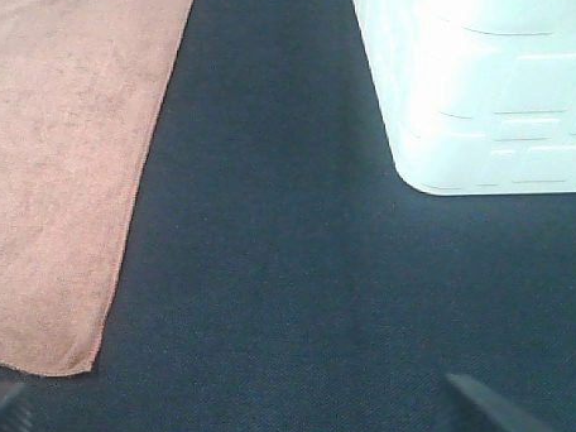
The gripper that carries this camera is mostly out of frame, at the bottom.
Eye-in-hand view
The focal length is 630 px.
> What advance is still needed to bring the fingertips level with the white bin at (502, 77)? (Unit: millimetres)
300
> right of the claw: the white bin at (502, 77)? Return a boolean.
true
